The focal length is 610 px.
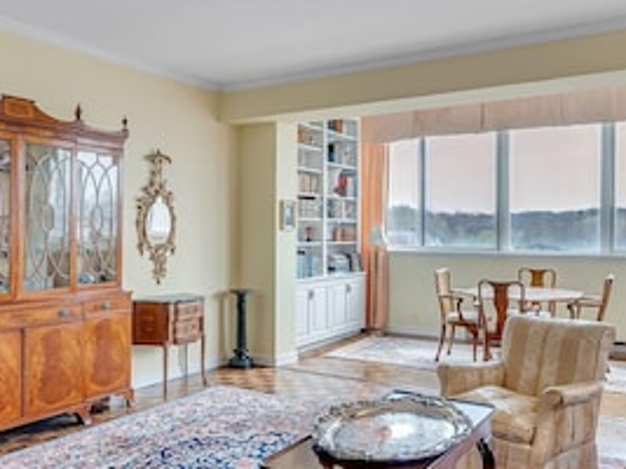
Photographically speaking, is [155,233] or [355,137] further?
[355,137]

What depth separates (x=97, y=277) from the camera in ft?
14.9

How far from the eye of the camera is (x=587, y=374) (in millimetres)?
3188

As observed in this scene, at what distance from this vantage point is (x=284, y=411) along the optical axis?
4509 millimetres

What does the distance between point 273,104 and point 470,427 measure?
13.2 feet

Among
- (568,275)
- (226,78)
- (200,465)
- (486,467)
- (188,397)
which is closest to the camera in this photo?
(486,467)

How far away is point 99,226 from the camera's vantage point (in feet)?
15.1

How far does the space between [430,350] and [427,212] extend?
76.9 inches

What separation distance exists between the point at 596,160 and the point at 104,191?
214 inches

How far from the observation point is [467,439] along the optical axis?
7.28 feet

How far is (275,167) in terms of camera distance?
6.06m

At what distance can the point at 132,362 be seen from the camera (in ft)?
16.5

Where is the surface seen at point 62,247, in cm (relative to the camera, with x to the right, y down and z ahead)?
(-176, 9, 429)

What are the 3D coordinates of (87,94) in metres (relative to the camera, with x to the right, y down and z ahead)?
(-1.76, -1.09, 4.77)

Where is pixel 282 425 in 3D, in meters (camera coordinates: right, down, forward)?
(-0.21, 1.30, 4.17)

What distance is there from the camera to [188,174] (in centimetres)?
570

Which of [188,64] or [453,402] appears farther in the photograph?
[188,64]

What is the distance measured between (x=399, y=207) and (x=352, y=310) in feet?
5.05

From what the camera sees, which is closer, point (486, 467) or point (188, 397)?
point (486, 467)

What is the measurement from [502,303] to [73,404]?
3.61 meters

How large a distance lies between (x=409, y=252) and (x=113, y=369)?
4.56 meters

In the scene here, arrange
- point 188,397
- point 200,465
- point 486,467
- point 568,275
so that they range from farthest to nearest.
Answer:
point 568,275 > point 188,397 > point 200,465 > point 486,467

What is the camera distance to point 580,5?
386cm
